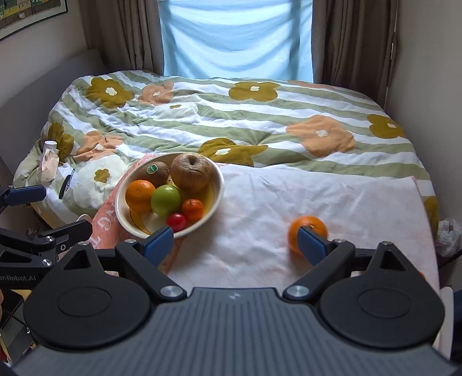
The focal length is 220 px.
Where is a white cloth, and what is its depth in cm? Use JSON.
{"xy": [241, 248], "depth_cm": 31.2}
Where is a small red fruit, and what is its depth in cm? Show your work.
Position in the image: (177, 221)
Edges: (172, 213), (181, 230)
Apparent size = √((181 − 172)² + (230 − 213)²) = 19 px
True size ≈ 2.8 cm
Depth = focal length × true size ÷ apparent size = 220 × 2.8 ÷ 19 = 32.4 cm
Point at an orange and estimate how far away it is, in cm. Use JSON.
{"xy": [138, 193], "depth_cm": 33.7}
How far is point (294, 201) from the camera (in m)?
0.367
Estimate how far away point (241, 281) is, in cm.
27.6
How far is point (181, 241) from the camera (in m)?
0.325
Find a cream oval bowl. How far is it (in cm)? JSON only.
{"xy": [122, 210], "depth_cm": 34.1}
